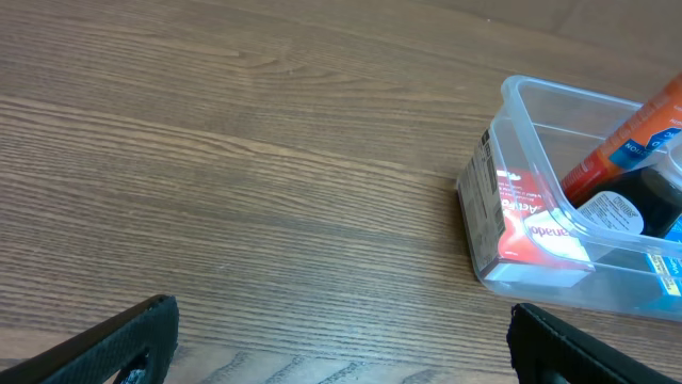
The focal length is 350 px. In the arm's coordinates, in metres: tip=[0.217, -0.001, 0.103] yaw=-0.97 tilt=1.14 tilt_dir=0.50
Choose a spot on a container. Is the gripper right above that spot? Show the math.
Container: at (550, 259)
Where the gripper would land: below the picture
Error right in the picture ~ 0.142 m
Error up in the picture ~ 0.065 m
Picture right, in the arm's axes = (cos(yaw), sin(yaw)) = (cos(-0.97), sin(-0.97)) = (0.565, -0.825)
Picture up, in the arm's axes = (-sin(yaw), cos(yaw)) = (0.825, 0.565)
Move = error right * picture right + error up * picture up = 0.142 * (0.565, -0.825) + 0.065 * (0.825, 0.565) = (0.134, -0.080) m
New position = tip + move = (0.217, -0.001) + (0.134, -0.080) = (0.351, -0.081) m
Length of the move = sqrt(0.134**2 + (-0.080)**2) = 0.156 m
Lined up (within 0.02 m)? 0.156 >= 0.02, so no
